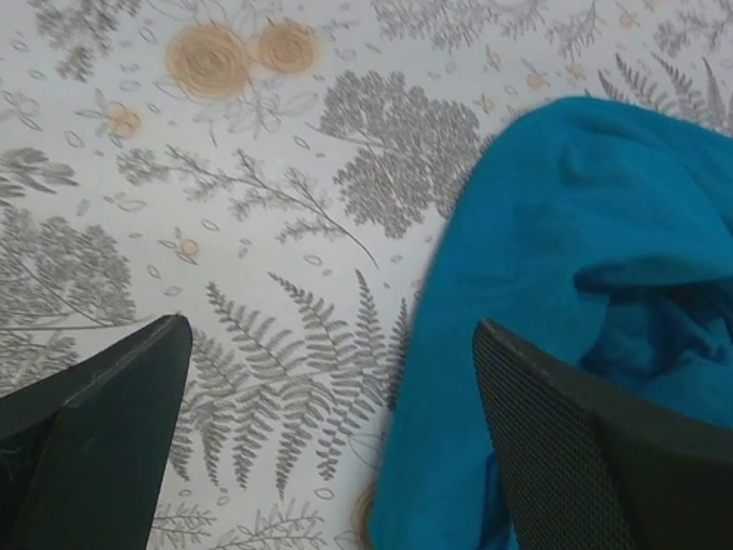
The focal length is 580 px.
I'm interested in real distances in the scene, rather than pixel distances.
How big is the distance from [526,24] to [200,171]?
0.701 ft

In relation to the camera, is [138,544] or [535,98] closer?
[138,544]

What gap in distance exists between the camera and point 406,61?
31.4cm

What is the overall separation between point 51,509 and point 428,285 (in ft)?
0.742

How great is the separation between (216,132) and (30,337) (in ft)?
0.405

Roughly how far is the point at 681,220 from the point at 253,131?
8.12 inches

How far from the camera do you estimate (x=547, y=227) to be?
0.920 feet

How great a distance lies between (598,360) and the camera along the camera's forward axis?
1.000 ft

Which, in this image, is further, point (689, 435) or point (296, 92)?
point (296, 92)

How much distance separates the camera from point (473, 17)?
0.333 meters

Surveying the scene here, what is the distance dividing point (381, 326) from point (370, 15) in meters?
0.167

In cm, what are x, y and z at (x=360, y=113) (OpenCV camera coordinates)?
(-0.3, -8.4, 30.1)

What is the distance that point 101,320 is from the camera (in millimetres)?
246

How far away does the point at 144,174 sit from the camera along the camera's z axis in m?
0.260

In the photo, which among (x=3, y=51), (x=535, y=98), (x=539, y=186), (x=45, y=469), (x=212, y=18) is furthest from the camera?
(x=535, y=98)

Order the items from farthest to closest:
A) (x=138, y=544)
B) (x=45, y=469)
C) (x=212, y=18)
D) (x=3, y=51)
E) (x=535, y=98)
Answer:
1. (x=535, y=98)
2. (x=212, y=18)
3. (x=3, y=51)
4. (x=138, y=544)
5. (x=45, y=469)

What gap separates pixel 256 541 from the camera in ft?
0.837

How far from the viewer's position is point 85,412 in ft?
0.293

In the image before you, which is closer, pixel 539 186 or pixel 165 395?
pixel 165 395

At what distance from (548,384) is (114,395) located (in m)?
0.076

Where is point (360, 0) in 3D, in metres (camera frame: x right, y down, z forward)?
(-0.003, -0.148, 0.310)

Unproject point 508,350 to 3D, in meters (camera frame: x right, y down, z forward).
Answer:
(0.030, 0.016, 0.125)

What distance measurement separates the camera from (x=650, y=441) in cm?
7.6
